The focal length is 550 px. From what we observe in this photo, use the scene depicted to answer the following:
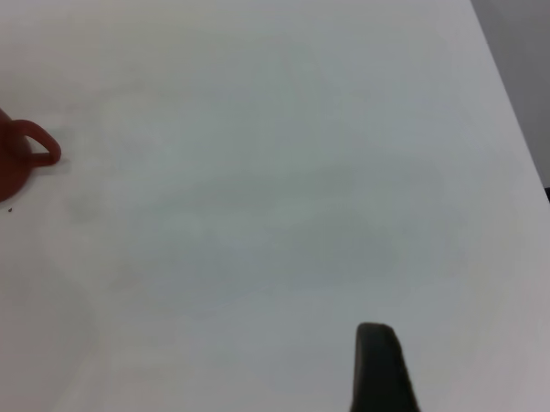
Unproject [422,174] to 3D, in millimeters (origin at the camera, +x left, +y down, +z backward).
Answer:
(-149, -31, -566)

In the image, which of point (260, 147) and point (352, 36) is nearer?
point (260, 147)

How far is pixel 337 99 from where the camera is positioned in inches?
24.35

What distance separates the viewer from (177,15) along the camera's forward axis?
69.2 centimetres

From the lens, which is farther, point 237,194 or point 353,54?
point 353,54

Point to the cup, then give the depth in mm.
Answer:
[2,163], 537 mm

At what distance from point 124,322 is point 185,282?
0.208ft

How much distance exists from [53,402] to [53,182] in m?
0.223

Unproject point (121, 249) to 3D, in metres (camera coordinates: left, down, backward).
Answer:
(0.147, 0.042, -0.534)

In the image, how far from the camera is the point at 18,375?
477 millimetres

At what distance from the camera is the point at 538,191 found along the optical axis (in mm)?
552

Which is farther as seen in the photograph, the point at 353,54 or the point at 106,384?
the point at 353,54

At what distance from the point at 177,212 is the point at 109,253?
7.6 centimetres

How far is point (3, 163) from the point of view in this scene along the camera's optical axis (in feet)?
1.765

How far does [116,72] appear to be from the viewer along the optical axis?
64.7 cm

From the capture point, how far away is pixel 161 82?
2.093 feet

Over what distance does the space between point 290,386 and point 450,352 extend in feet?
0.456

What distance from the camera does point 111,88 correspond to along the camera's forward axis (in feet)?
2.085
